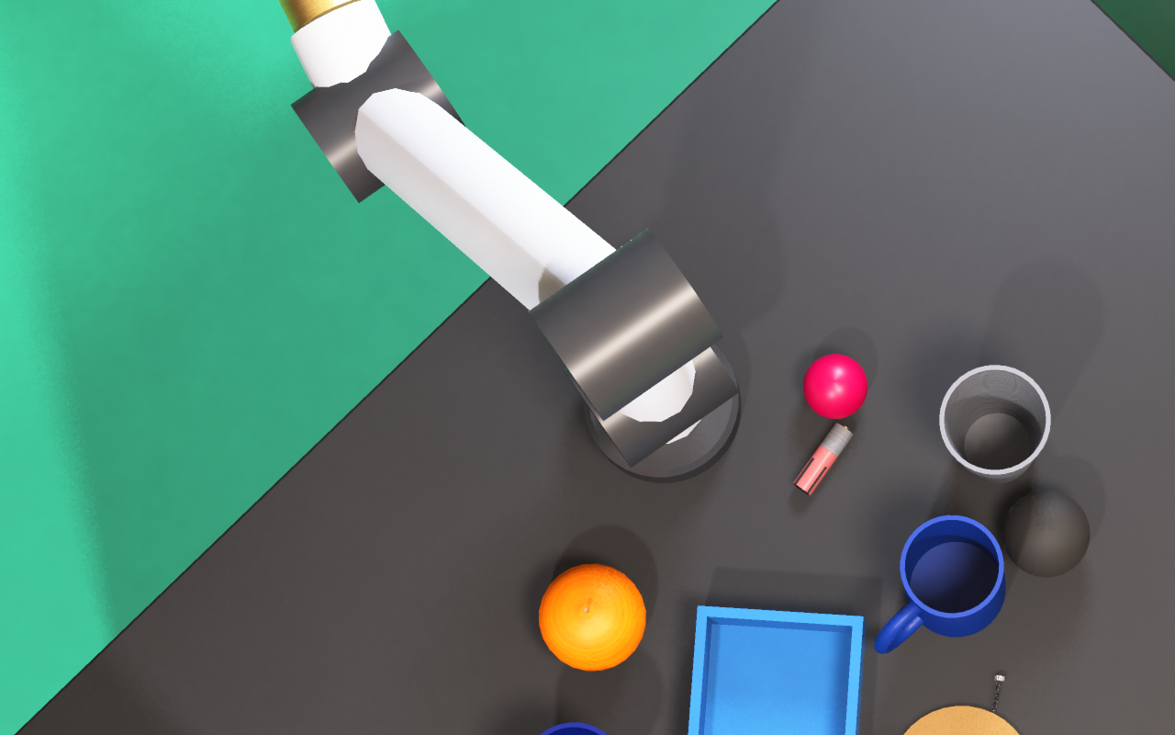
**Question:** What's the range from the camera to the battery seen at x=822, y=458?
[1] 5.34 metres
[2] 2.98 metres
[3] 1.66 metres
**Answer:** 2

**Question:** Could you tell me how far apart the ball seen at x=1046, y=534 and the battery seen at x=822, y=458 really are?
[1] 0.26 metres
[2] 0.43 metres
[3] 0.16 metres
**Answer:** 3

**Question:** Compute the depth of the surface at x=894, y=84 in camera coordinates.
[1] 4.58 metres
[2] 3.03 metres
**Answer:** 2

